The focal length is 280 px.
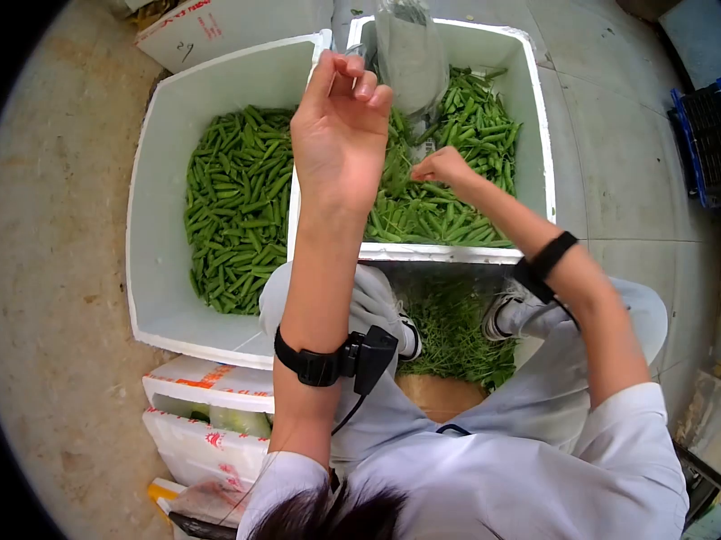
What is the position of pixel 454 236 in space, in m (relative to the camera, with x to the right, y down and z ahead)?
(0.203, -0.073, 0.577)

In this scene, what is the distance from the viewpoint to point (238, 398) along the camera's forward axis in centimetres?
42.3

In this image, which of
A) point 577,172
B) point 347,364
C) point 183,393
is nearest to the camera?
point 347,364

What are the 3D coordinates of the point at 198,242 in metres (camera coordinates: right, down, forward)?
(-0.421, -0.069, 0.624)

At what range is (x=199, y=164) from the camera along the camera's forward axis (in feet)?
1.94

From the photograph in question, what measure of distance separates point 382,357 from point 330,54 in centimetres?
24.9

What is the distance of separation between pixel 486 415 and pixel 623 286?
11.68 inches

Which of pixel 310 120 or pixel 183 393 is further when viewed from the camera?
pixel 183 393

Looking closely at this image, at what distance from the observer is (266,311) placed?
288 mm

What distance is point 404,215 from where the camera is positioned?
1.823 feet

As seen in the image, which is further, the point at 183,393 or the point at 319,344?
the point at 183,393

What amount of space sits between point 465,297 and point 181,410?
82.1cm

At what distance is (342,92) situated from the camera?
0.18m

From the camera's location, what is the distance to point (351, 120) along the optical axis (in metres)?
0.18

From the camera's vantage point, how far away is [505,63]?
50.2 centimetres

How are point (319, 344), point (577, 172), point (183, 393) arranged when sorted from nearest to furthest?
1. point (319, 344)
2. point (183, 393)
3. point (577, 172)

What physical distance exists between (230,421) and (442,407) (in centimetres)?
45.9

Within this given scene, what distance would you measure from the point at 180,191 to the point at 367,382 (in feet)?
2.14

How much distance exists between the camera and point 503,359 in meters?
0.65

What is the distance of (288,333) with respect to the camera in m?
0.23

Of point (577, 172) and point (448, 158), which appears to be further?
point (577, 172)

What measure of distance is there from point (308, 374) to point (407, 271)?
1.623 ft

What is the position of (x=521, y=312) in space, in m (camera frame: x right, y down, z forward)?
(0.334, 0.091, 0.501)
